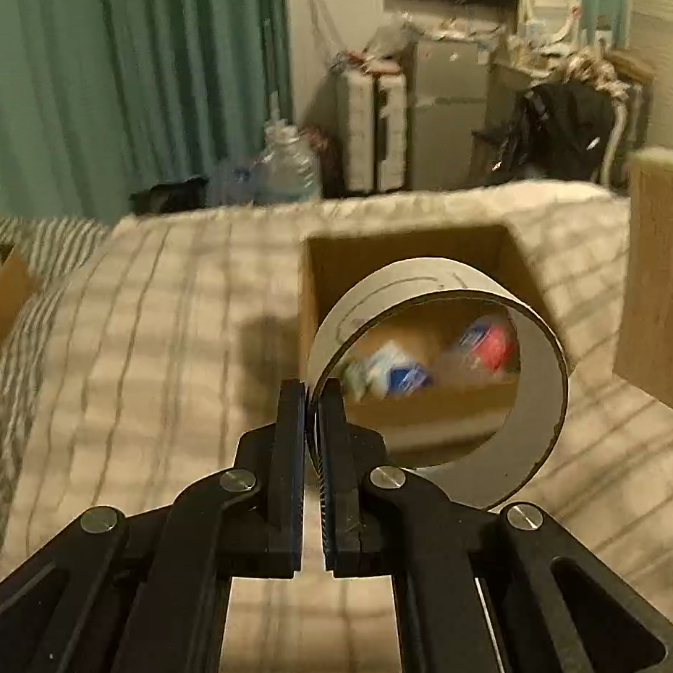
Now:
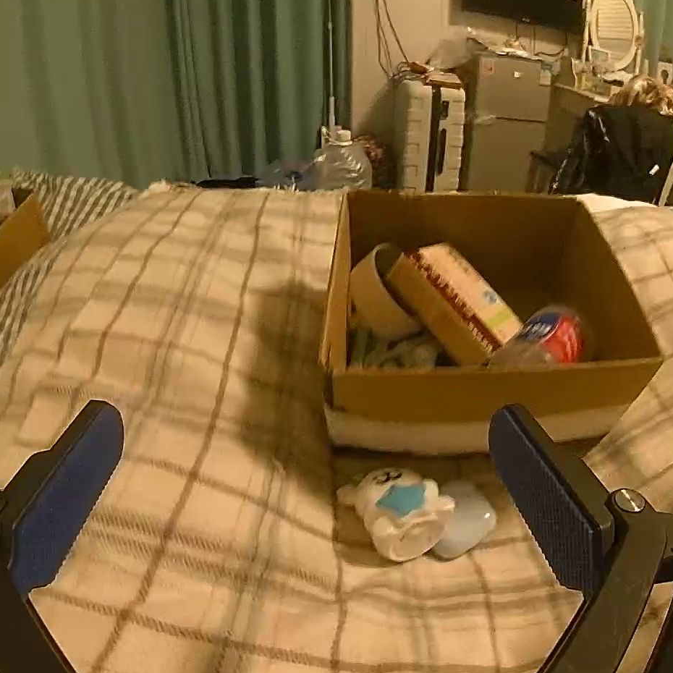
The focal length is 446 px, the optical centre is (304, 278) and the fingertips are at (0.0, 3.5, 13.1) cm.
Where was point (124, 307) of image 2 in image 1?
[131, 355]
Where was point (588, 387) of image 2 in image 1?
[512, 390]
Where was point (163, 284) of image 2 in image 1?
[159, 328]
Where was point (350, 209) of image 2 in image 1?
[308, 251]
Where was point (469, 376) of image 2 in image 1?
[416, 394]
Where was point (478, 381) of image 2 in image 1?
[423, 396]
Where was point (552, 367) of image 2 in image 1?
[482, 380]
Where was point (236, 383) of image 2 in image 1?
[234, 412]
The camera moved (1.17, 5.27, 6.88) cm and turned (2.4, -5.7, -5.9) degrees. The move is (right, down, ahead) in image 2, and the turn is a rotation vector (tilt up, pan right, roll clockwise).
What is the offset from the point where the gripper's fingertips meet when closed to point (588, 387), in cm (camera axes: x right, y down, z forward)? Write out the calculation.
Same point in image 1: (512, 390)
Lens distortion: significant, but it mostly cancels in the depth
Corrected for the turn = (512, 390) rotated by (-2.4, 5.7, 5.9) degrees = (557, 441)
Parallax in y = 441 - 387 = 54 px
Pixels from centre = 441 - 278 = 163 px
Depth = (focal length * move down - pixels from centre * move ahead) / parallax = (446 * 5.27 - 163 * 6.88) / 54 = (2350.42 - 1121.44) / 54 = 1228.98 / 54 = 22.8 cm
Right of the camera ~ 17.5 cm
Down from the camera ~ 6.7 cm
Offset = (right, down, depth) - fingertips = (17.5, 6.7, 22.8) - (0.0, 3.5, 13.1) = (17.5, 3.2, 9.7) cm
Would the fingertips close on that exact spot? no
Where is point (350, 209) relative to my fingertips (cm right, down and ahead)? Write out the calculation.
Same point in image 1: (308, 251)
Lens distortion: small
Corrected for the turn = (308, 251) rotated by (-2.4, 5.7, 5.9) degrees = (354, 272)
Parallax in y = 272 - 209 = 63 px
Pixels from centre = 272 - 278 = -6 px
Depth = (focal length * move down - pixels from centre * move ahead) / parallax = (446 * 5.27 - (-6) * 6.88) / 63 = (2350.42 - (-41.28)) / 63 = 2391.7 / 63 = 38.0 cm
Right of the camera = (x - centre x) * depth / focal length = (350 - 304) * 38.0 / 446 = 3.9 cm
Down from the camera = (y - centre y) * depth / focal length = (209 - 278) * 38.0 / 446 = -5.9 cm
Offset = (right, down, depth) - fingertips = (3.9, -5.9, 38.0) - (0.0, 3.5, 13.1) = (3.9, -9.4, 24.9) cm
Would the fingertips close on that exact spot? no
